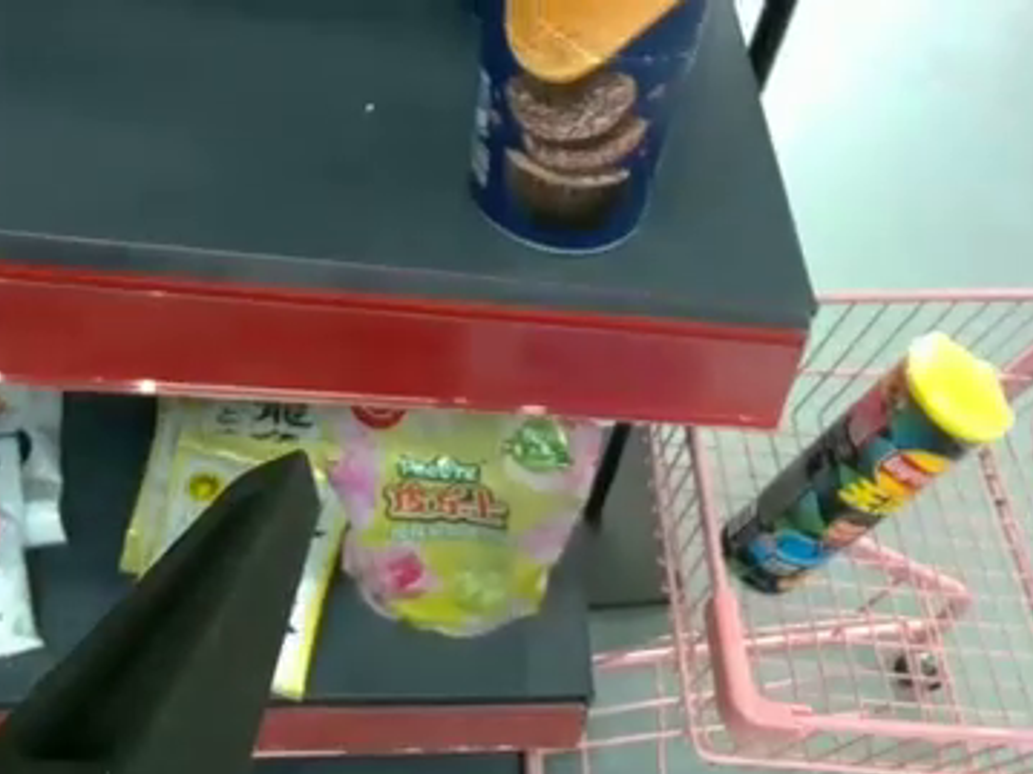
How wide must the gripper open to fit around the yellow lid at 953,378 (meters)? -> 0.069 meters
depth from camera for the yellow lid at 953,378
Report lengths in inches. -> 20.6 inches
